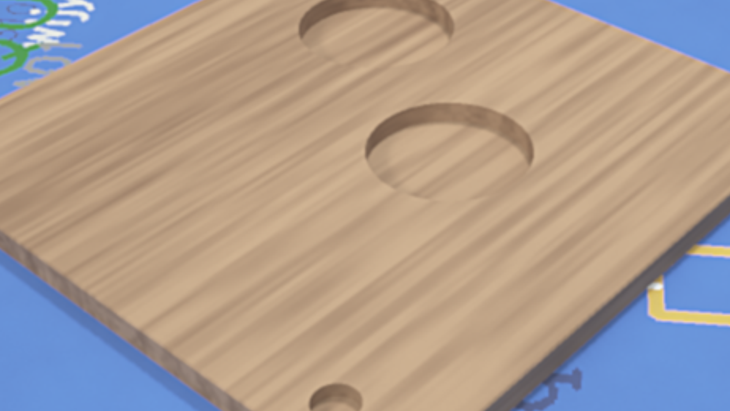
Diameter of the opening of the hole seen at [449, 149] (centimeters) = 4.7 centimetres
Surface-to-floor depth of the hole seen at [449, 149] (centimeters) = 0.7 centimetres
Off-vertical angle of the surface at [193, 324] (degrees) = 90 deg
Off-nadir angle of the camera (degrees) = 52 deg
